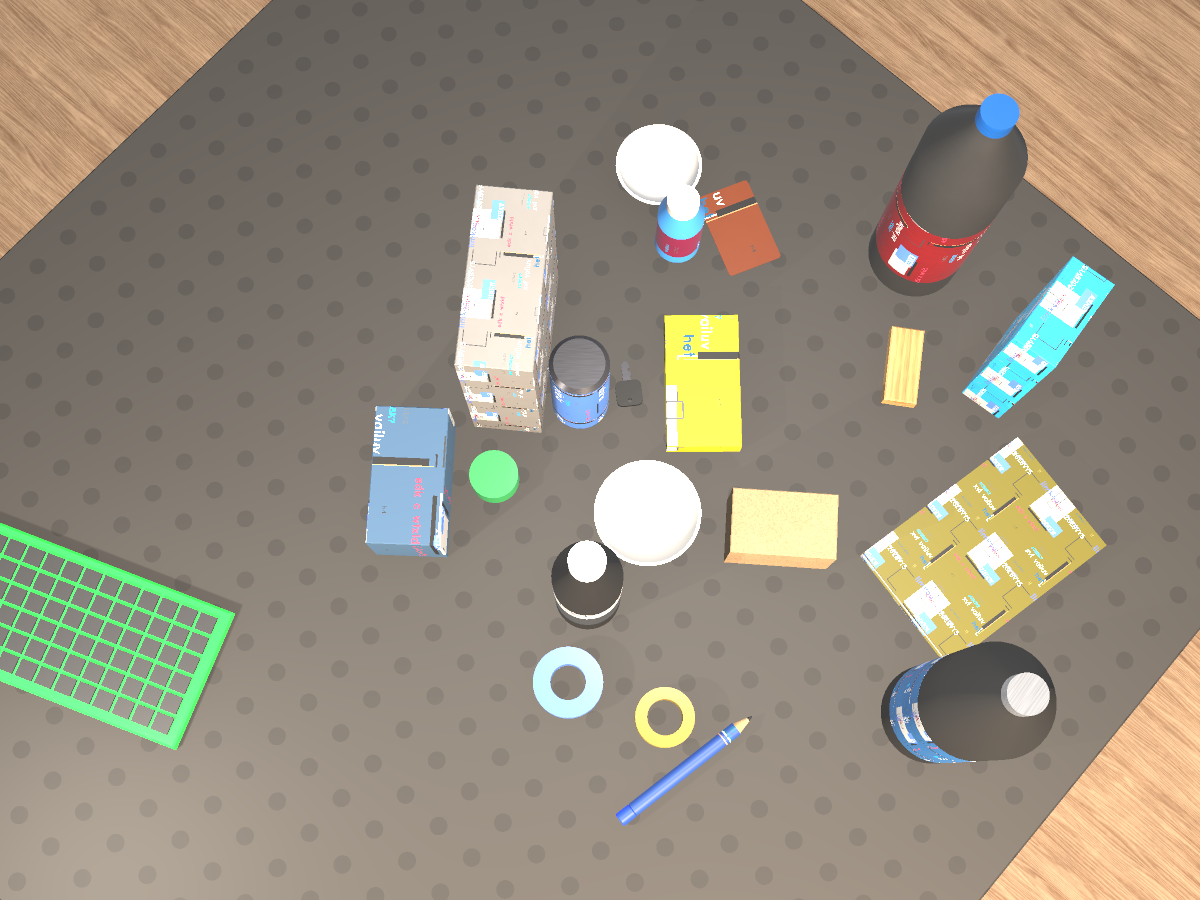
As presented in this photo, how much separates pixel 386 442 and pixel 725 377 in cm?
31.9

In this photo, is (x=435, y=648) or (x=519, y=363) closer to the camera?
(x=519, y=363)

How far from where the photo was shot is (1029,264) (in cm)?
143.2

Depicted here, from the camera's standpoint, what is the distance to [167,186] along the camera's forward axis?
144.5cm

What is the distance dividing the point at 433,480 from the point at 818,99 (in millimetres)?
546

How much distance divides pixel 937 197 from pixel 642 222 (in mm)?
328

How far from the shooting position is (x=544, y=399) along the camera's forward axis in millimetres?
1385

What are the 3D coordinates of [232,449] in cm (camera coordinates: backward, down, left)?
(-138.8, 0.0, 34.5)

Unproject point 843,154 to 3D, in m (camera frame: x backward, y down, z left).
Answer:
(-1.456, -0.291, -0.240)

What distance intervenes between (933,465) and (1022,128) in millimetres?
1263

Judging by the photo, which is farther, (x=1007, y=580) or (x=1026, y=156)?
(x=1007, y=580)

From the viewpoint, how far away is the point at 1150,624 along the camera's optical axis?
135.7cm

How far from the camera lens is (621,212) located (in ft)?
4.730

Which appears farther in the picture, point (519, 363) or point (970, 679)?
point (519, 363)

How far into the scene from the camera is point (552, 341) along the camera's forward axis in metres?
1.413

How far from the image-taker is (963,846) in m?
1.313

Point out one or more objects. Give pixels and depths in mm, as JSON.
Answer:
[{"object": "marker", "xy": [681, 771], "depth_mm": 1313}]

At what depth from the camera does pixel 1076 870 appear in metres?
2.199
